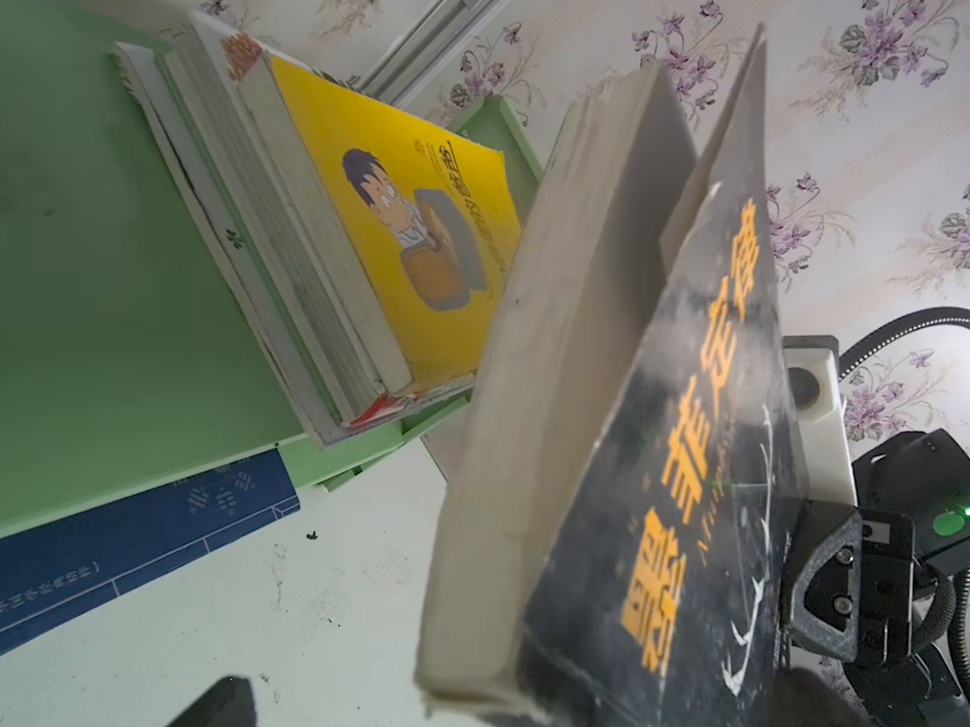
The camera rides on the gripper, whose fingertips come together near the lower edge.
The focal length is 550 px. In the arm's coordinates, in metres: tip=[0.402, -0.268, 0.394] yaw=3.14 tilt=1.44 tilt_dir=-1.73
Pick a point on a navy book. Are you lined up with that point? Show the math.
Navy book: pixel (85, 558)
Going straight down, the gripper lands at: (520, 698)
Error right in the image ≈ -0.039 m
Error up in the image ≈ 0.112 m
Image right, in the arm's axes = (cos(yaw), sin(yaw)) = (cos(3.14), sin(3.14)) = (-1.000, 0.002)
Image up, in the arm's axes = (-sin(yaw), cos(yaw)) = (-0.002, -1.000)
Move = error right · image right + error up · image up = -0.039 · (-1.000, 0.002) + 0.112 · (-0.002, -1.000) = (0.039, -0.112) m
New position = tip + move = (0.402, -0.268) + (0.039, -0.112) = (0.441, -0.380) m
Distance to move = √(0.039² + (-0.112)²) = 0.119 m
Lined up (within 0.02 m)? 0.119 ≥ 0.02, so no
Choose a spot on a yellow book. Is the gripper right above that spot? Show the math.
Yellow book: pixel (414, 228)
Going straight down, the gripper lands at: (520, 698)
Error right in the image ≈ -0.022 m
Error up in the image ≈ 0.221 m
Image right, in the arm's axes = (cos(yaw), sin(yaw)) = (cos(3.14), sin(3.14)) = (-1.000, 0.002)
Image up, in the arm's axes = (-sin(yaw), cos(yaw)) = (-0.002, -1.000)
Move = error right · image right + error up · image up = -0.022 · (-1.000, 0.002) + 0.221 · (-0.002, -1.000) = (0.022, -0.221) m
New position = tip + move = (0.402, -0.268) + (0.022, -0.221) = (0.424, -0.489) m
Distance to move = √(0.022² + (-0.221)²) = 0.222 m
Lined up (within 0.02 m)? 0.222 ≥ 0.02, so no
